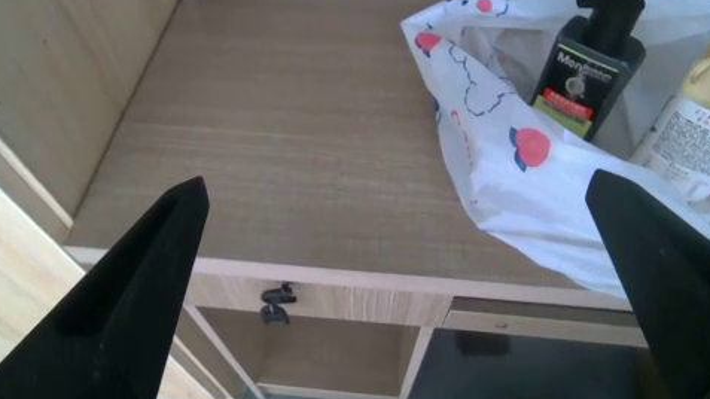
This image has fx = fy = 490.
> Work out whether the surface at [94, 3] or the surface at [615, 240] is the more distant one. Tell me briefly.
The surface at [94, 3] is further away.
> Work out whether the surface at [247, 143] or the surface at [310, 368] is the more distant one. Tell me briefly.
The surface at [310, 368] is further away.
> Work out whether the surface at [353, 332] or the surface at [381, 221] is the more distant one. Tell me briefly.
The surface at [353, 332] is further away.
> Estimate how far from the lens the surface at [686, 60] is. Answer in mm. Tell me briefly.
Maybe 452 mm.
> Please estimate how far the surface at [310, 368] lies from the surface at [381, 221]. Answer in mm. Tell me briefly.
Around 602 mm, point to point.
